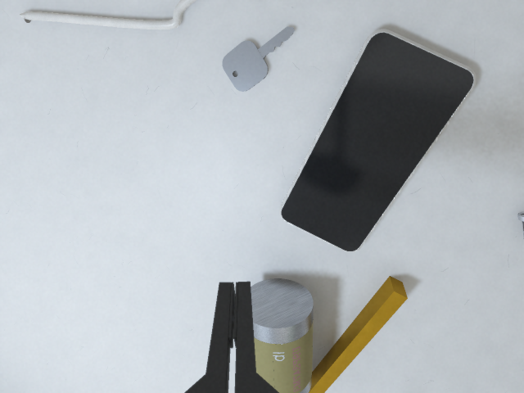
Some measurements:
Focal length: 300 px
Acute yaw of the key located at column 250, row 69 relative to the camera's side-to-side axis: 34°
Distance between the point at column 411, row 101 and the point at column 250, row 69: 10.7 cm
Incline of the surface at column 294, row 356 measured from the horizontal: 35°
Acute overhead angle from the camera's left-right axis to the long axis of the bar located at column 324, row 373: 67°
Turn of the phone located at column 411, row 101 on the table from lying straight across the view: 67°
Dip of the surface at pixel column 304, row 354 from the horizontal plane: 56°
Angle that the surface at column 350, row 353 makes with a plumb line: 90°
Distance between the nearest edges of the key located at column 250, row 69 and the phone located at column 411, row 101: 4.3 cm
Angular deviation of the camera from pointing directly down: 25°
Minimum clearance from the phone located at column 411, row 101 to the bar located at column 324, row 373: 3.7 cm
